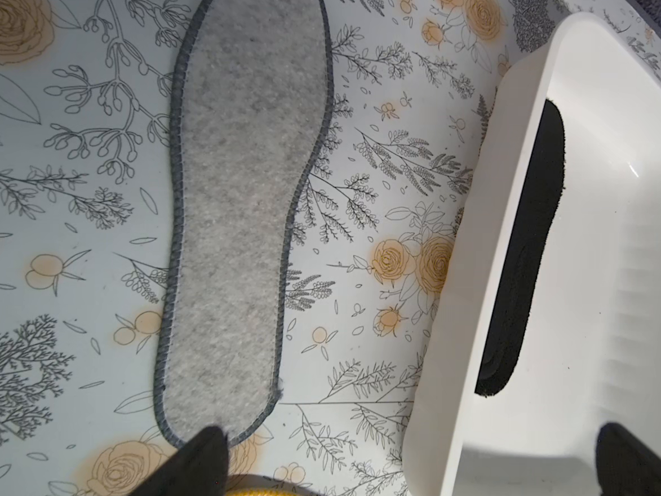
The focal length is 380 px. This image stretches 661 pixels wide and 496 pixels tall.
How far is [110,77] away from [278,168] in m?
0.087

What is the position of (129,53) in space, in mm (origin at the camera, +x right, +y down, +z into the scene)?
(-97, -92, 209)

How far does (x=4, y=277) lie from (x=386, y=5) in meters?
0.251

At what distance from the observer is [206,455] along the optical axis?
0.316 ft

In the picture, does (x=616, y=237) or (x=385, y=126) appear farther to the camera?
(x=616, y=237)

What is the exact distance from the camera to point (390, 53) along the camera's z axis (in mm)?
256

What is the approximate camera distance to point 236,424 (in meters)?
0.230

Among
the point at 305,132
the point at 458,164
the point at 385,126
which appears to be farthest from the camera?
the point at 458,164

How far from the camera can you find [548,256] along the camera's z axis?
0.304 metres

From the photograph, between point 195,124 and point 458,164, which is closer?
point 195,124

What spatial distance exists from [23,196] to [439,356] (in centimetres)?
22.5

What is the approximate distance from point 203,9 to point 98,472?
0.223 meters

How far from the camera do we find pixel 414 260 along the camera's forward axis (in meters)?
0.266

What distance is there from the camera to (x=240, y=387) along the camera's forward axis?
23.0 cm

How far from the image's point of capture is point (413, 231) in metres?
0.265

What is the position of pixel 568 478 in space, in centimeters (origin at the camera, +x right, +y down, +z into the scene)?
(21.6, 19.7, 32.0)

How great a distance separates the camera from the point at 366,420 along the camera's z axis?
0.846ft

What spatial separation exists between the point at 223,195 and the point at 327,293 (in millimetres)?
82

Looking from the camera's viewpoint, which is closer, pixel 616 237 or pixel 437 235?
pixel 437 235

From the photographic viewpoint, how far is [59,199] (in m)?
0.202

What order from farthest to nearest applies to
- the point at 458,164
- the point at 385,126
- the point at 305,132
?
the point at 458,164, the point at 385,126, the point at 305,132

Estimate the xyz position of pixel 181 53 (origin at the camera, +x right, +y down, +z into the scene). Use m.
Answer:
(-0.076, -0.096, 0.214)

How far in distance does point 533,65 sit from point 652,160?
8.07 inches
